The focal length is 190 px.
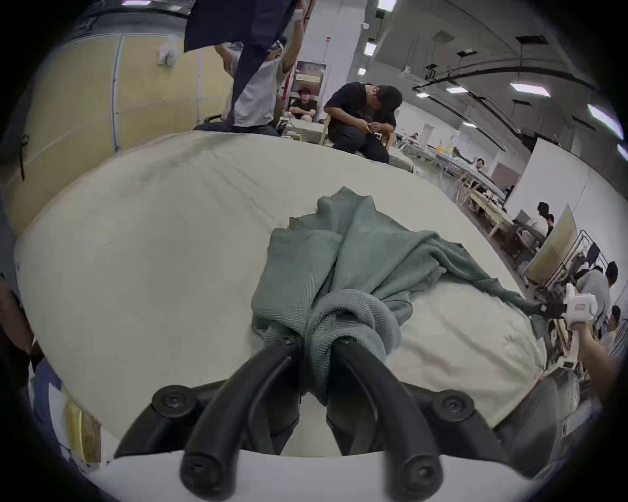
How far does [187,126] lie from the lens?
1.300 metres

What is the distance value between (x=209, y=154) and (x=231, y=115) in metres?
0.629

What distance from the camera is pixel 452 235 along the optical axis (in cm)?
50.3

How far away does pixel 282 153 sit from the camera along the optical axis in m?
0.681

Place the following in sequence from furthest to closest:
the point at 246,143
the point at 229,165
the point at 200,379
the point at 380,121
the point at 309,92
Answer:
the point at 309,92 → the point at 380,121 → the point at 246,143 → the point at 229,165 → the point at 200,379

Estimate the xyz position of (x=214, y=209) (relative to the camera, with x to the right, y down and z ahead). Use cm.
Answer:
(-19.8, -8.3, 33.0)

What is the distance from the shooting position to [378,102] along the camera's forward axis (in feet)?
3.475

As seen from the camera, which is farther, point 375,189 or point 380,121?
point 380,121

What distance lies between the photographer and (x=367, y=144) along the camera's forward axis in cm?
123.9

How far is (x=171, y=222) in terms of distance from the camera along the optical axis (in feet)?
0.918

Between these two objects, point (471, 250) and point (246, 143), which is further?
point (246, 143)

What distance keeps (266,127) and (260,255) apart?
1.122m

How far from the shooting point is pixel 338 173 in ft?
2.056

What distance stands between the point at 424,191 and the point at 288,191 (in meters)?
0.717

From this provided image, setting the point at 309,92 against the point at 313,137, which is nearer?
the point at 313,137

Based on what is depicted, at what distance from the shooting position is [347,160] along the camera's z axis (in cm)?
80.9

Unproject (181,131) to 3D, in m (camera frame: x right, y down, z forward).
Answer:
(-1.294, -1.168, 1.257)

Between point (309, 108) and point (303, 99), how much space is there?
22.2 centimetres

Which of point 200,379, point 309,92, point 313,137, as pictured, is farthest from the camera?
point 309,92

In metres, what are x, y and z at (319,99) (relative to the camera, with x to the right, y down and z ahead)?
(0.105, -2.883, 2.759)

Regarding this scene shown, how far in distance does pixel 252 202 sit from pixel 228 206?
51mm

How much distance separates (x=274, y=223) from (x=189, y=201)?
0.206m

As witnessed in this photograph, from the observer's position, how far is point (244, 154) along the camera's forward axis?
60.2 centimetres
